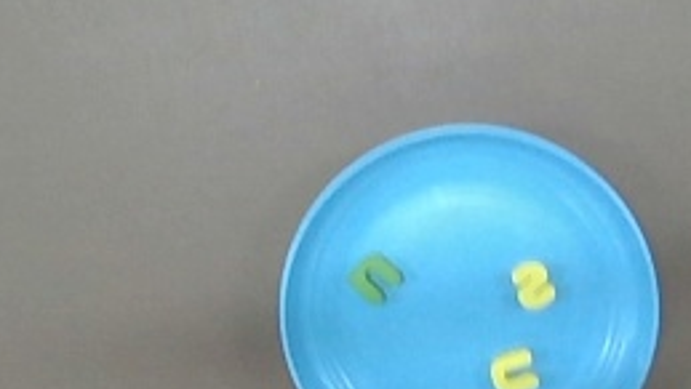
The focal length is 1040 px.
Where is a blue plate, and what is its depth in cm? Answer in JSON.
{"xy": [404, 315], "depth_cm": 55.9}
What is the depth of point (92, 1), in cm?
54.6
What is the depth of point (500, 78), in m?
0.546
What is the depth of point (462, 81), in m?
0.547
